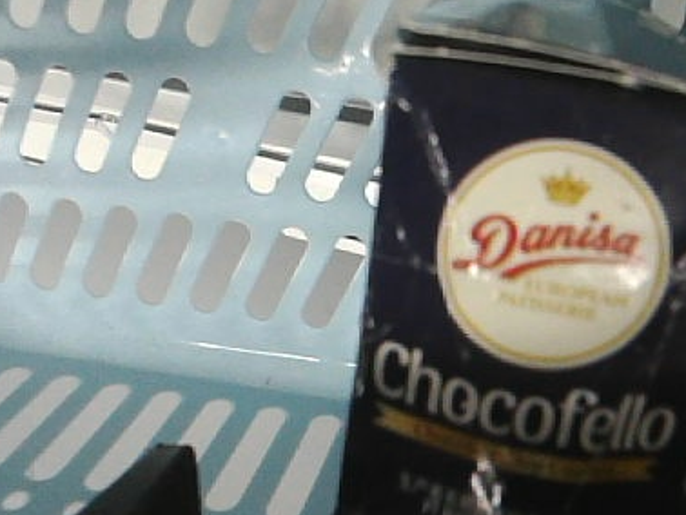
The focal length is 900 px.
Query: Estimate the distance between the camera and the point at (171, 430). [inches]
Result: 10.3 inches.
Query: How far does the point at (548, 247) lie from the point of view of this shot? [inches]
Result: 3.2 inches.
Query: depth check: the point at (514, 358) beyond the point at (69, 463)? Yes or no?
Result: No.
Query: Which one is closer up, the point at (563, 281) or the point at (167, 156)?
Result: The point at (563, 281).
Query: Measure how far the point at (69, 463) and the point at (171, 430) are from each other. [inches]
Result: 1.1 inches.
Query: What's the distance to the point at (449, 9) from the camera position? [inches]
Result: 8.5 inches.
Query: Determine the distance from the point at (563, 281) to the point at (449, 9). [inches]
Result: 5.8 inches.
